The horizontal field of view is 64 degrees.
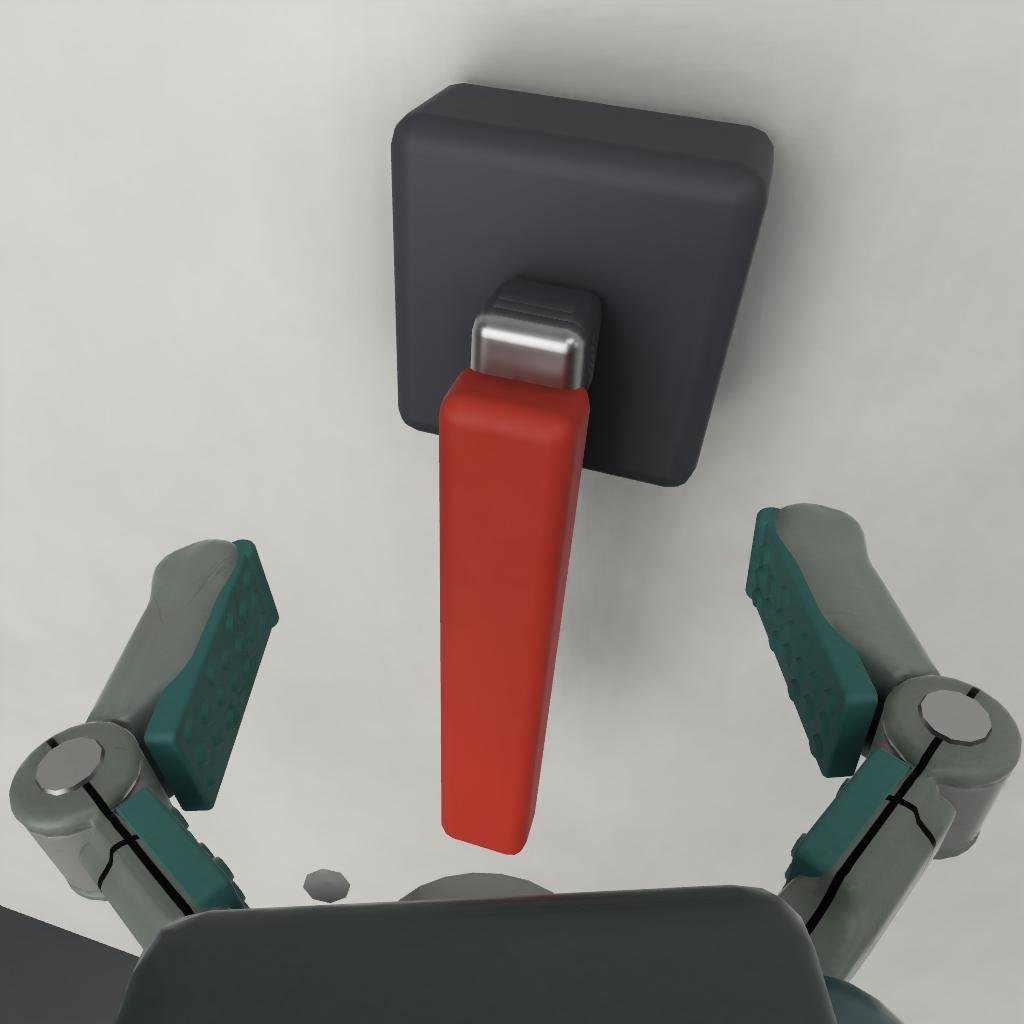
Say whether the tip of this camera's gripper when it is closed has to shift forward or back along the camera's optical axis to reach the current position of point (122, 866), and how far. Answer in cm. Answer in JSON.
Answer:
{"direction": "back", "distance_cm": 4.2}

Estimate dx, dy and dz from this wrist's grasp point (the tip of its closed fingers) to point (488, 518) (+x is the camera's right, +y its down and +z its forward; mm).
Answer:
(-3, -6, 13)

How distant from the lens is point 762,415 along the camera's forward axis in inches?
6.77

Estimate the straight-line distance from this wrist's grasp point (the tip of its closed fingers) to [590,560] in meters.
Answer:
0.09

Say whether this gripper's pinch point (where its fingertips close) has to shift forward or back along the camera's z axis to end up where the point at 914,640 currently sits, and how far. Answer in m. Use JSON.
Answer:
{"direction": "back", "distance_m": 0.026}

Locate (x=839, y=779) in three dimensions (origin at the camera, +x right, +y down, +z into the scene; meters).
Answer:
(0.095, 0.077, 0.237)

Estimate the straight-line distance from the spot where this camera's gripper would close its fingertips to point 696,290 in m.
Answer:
0.05

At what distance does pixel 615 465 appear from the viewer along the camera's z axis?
0.15 m

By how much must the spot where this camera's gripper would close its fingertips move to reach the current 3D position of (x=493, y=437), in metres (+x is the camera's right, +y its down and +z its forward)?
(-0.002, -0.018, 0.002)

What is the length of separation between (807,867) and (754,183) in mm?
92

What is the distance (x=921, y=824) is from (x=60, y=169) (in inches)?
8.09

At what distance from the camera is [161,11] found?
0.510 ft

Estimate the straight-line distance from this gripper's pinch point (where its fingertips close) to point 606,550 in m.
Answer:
0.09

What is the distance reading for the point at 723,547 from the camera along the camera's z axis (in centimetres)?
19.6

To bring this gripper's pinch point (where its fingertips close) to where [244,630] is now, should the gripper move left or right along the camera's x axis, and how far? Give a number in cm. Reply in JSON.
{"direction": "left", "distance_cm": 3.6}

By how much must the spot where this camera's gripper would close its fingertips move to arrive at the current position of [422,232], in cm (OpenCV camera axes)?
(-1.4, -5.3, 1.6)

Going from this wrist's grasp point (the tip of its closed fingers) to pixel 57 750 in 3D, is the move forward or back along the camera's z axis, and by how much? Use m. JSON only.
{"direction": "back", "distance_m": 0.033}

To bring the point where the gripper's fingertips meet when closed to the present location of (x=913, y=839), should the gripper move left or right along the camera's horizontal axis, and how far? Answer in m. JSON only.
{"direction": "right", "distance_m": 0.039}

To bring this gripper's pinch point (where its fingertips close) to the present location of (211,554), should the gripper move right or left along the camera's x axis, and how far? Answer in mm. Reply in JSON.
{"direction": "left", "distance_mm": 40}
